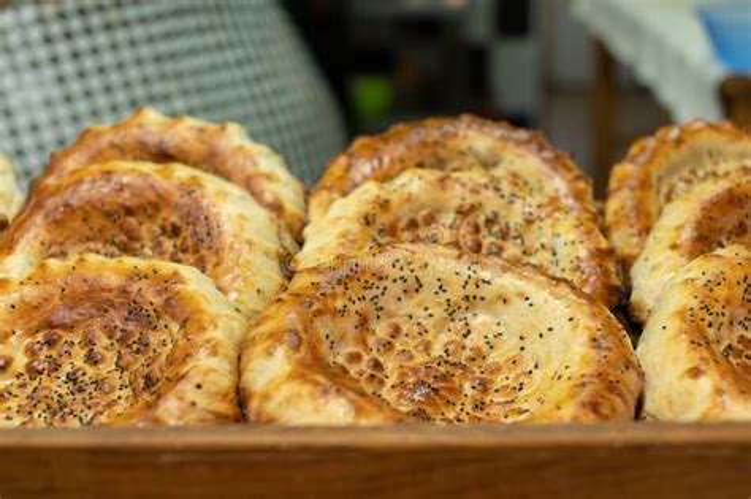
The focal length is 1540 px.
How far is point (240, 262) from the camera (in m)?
0.978
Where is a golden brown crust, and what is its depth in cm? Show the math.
Pixel: (434, 346)
Edge pixels: (247, 342), (631, 349)
Apparent span = √((631 − 247)² + (349 − 342)²) = 384 px
Real span ≈ 23.0 cm
Distance from the camera = focal length × real span ÷ apparent span = 1540 × 23.0 ÷ 384 = 92.2 cm
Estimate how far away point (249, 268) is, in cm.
97.5
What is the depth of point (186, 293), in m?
0.935
